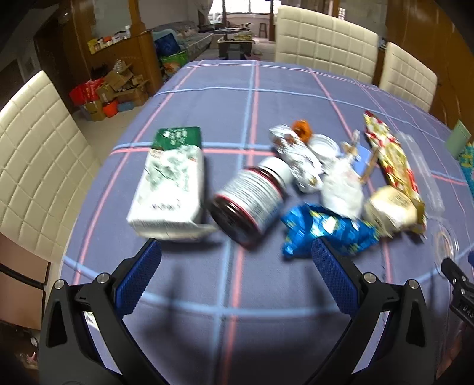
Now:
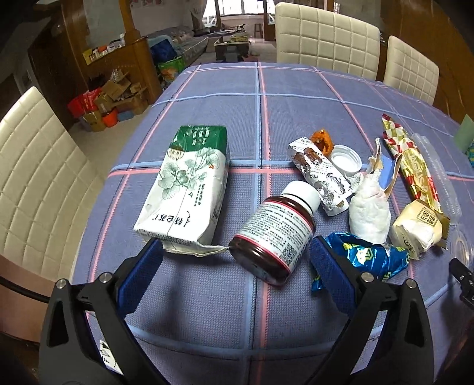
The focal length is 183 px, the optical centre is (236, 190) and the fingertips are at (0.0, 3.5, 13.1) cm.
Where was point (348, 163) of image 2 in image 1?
[326, 150]
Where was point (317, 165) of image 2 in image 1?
[293, 147]
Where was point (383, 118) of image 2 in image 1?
[366, 114]
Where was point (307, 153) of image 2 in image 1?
[286, 138]
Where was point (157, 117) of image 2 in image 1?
[157, 106]
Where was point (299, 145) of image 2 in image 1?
[279, 130]
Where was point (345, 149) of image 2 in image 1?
[324, 138]
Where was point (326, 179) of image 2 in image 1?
[300, 159]
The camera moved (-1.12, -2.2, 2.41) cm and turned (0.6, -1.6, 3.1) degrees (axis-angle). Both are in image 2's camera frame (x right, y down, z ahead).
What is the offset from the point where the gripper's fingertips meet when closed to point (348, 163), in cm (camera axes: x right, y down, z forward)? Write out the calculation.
Match in image 1: (326, 150)
Lens distortion: too large to triangulate
Depth by eye ~ 17.0 cm
Right of the camera ~ 12.1 cm
Down from the camera ~ -2.9 cm
From the fingertips = (right, down, depth) - fingertips = (12.1, -2.9, 17.0) - (0.0, 3.5, 13.1) = (12.1, -6.4, 3.9) cm
Would closing now pinch that exact spot? no
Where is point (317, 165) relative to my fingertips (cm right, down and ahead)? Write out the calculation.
Match in image 1: (293, 147)
Lens distortion: too large to triangulate
Depth by eye ~ 14.5 cm
Right of the camera ~ 7.0 cm
Down from the camera ~ -2.2 cm
From the fingertips = (right, down, depth) - fingertips = (7.0, -2.2, 14.5) - (0.0, 3.5, 13.1) = (7.0, -5.7, 1.4) cm
Would closing now pinch that exact spot? no
